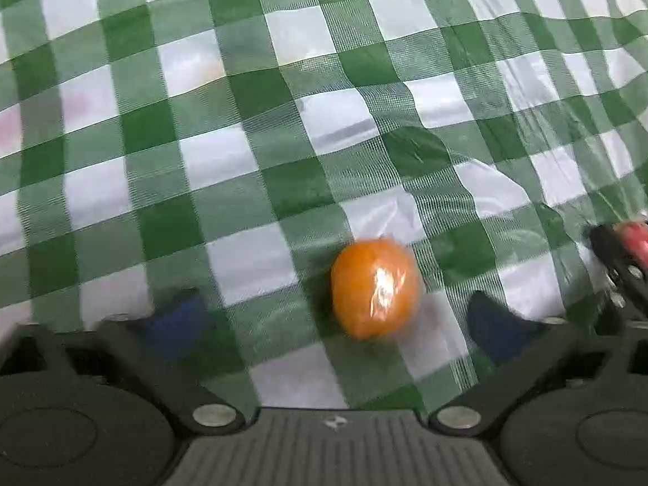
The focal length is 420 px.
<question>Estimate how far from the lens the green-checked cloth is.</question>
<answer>about 8.2 in</answer>
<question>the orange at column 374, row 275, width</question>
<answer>about 1.4 in</answer>
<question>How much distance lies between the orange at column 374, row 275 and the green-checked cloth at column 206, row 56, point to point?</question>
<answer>about 5.7 in</answer>
